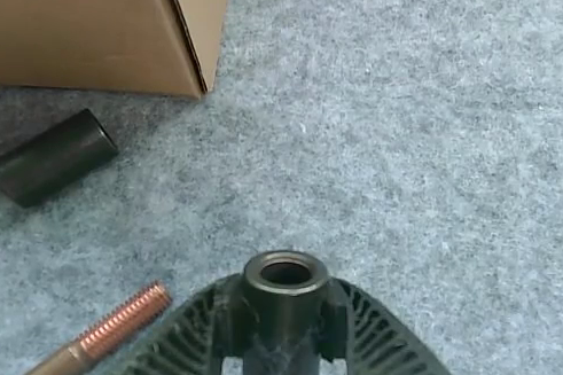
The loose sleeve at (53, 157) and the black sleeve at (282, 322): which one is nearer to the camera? the black sleeve
